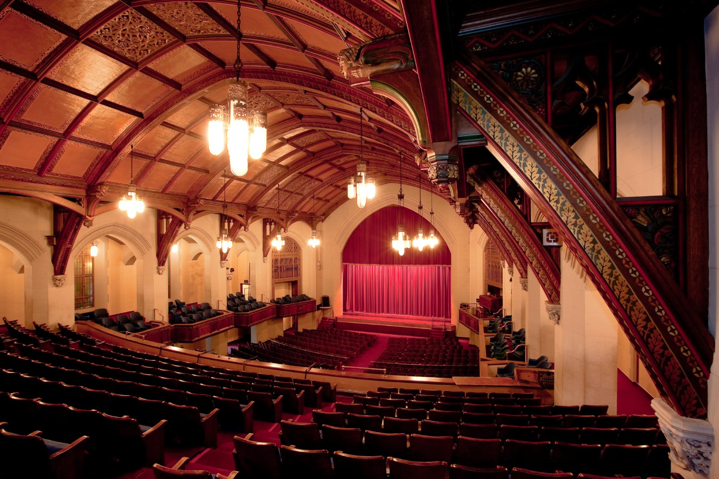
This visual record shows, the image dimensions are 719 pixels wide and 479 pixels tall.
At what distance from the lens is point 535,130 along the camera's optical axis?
1.75 meters

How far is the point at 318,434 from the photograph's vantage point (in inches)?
120

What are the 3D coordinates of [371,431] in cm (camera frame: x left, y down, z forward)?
(-11, 176, 291)

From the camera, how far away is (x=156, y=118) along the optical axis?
7.74 metres

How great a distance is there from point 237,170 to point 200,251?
17.4 m

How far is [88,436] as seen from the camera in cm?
304

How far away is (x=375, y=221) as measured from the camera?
20.2 m

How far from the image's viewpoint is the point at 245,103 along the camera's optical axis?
8.42 ft

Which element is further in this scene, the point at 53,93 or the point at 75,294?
the point at 75,294

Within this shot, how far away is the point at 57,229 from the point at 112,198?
5.59 feet

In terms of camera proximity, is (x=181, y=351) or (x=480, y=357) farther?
(x=480, y=357)

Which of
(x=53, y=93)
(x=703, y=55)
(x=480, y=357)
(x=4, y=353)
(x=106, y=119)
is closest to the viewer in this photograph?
(x=703, y=55)

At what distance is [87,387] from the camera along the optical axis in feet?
14.7

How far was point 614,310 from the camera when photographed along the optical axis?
177cm

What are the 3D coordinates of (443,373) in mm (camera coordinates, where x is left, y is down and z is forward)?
(-2279, 3634, 8602)

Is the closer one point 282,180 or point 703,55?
point 703,55

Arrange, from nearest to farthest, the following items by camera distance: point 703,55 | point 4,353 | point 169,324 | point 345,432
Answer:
point 703,55 < point 345,432 < point 4,353 < point 169,324

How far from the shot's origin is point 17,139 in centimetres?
681

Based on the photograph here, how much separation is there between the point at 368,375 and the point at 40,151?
903cm

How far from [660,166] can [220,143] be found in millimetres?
4185

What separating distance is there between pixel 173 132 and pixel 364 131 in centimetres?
533

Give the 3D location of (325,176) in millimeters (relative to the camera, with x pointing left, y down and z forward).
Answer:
(1790, -3304, 16766)

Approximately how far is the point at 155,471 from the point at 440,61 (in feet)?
10.4
